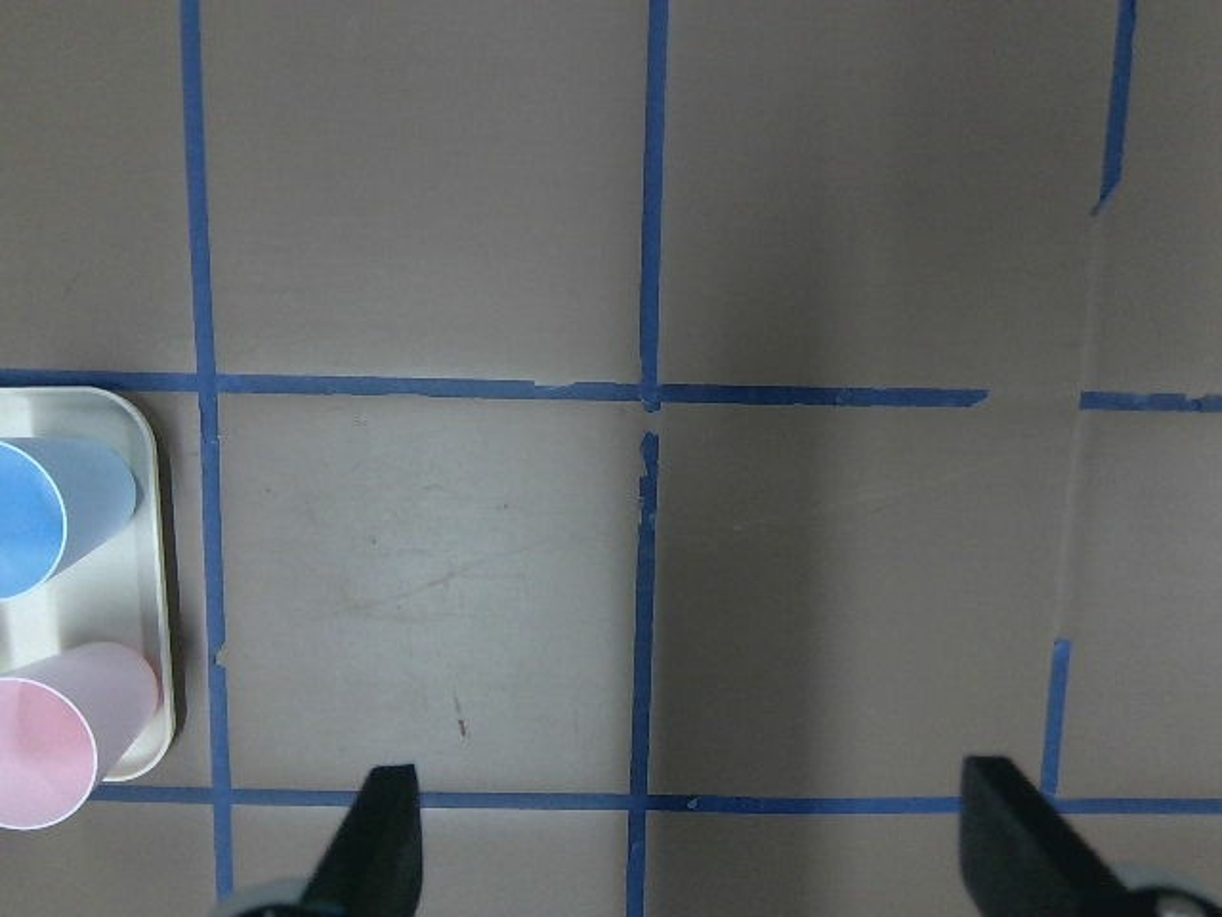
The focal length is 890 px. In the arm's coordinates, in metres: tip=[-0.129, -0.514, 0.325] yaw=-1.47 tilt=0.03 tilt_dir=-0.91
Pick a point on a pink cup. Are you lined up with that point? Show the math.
Pink cup: at (79, 705)
Where the gripper would land: (629, 506)
Error right in the picture ≈ -0.266 m
Error up in the picture ≈ -0.079 m
Picture right, in the arm's axes = (cos(yaw), sin(yaw)) = (cos(-1.47), sin(-1.47)) = (0.101, -0.995)
Picture up, in the arm's axes = (-sin(yaw), cos(yaw)) = (0.995, 0.101)
Move = error right × picture right + error up × picture up = -0.266 × (0.101, -0.995) + (-0.079) × (0.995, 0.101) = (-0.105, 0.257) m
Target = tip + move = (-0.129, -0.514) + (-0.105, 0.257) = (-0.234, -0.257) m
Distance to move = √((-0.105)² + 0.257²) = 0.278 m
Lined up (within 0.02 m)? 0.278 ≥ 0.02, so no
